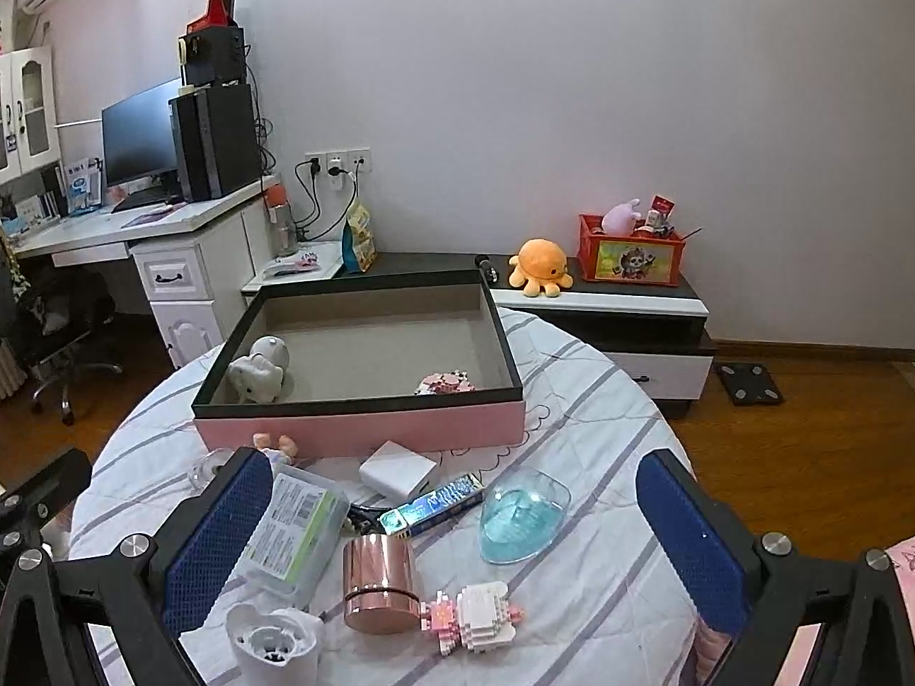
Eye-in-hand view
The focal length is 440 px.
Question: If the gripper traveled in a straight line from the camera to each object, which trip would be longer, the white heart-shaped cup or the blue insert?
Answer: the blue insert

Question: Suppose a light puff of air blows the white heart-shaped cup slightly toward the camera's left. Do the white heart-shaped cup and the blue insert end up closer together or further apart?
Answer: further apart

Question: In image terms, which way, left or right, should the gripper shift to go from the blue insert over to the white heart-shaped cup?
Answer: left

